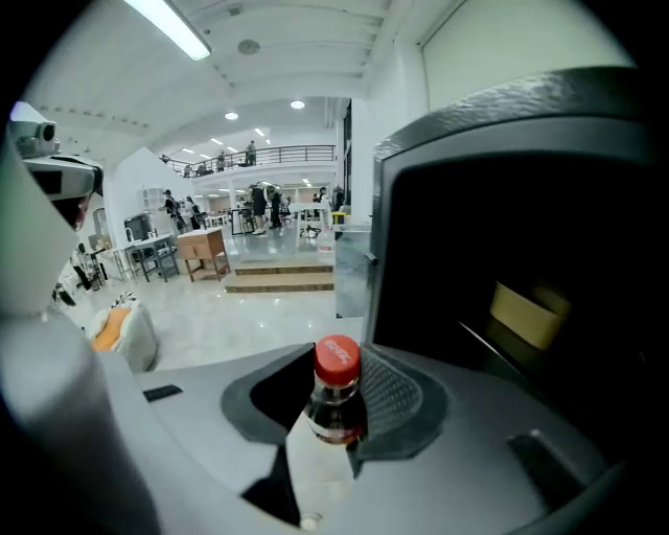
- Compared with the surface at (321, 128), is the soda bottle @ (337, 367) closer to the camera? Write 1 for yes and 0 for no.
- 1
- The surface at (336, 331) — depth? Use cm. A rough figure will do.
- 133 centimeters
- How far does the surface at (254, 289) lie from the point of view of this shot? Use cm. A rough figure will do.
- 189 centimeters
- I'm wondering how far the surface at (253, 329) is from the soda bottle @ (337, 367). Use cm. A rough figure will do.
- 153 centimeters
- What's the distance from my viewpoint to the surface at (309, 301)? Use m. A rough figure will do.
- 1.76 meters
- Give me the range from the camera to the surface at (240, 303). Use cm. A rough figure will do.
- 168 centimeters
